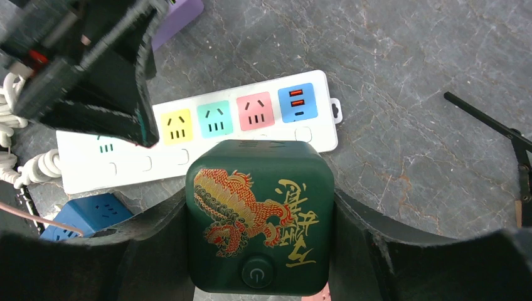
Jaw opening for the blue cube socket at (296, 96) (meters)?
Something like 0.034 meters.

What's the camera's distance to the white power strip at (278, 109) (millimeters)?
Roughly 264 millimeters.

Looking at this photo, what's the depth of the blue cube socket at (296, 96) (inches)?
It's about 10.4 inches away.

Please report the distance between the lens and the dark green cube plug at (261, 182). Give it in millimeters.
99 millimeters, roughly.

